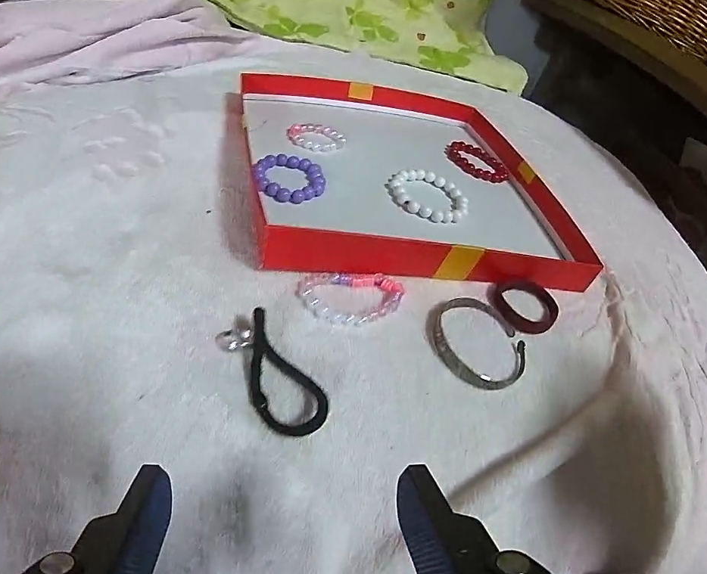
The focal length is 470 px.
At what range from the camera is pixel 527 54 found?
1.101 meters

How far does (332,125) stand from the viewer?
423 millimetres

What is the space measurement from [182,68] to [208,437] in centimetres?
51.7

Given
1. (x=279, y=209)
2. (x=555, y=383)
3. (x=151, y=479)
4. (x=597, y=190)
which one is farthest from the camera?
(x=597, y=190)

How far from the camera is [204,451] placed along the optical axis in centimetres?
18.4

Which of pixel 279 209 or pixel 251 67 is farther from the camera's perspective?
pixel 251 67

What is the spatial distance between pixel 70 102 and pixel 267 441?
0.415 metres

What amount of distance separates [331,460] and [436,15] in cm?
92.5

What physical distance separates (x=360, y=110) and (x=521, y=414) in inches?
13.79

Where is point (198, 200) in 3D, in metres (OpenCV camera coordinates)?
(-0.105, -0.063, 0.307)

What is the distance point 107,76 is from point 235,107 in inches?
8.71

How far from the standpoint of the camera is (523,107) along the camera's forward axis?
741 millimetres

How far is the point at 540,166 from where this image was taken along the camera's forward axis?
1.738 ft

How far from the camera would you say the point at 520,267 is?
310 mm

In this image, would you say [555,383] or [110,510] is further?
[555,383]

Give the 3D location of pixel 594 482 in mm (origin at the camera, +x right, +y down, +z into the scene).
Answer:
(146, 106, 229)

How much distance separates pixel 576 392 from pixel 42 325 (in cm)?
31.6

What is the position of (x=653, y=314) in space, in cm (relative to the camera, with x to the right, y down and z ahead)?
(28.7, 1.4, 37.5)

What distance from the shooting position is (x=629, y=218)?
53.1cm

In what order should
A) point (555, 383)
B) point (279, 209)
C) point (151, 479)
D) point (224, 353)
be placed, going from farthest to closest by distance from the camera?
point (279, 209), point (555, 383), point (224, 353), point (151, 479)

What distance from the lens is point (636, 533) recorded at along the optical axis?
0.216m

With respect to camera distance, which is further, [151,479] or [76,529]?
[76,529]

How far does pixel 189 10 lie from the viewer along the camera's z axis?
0.546 metres
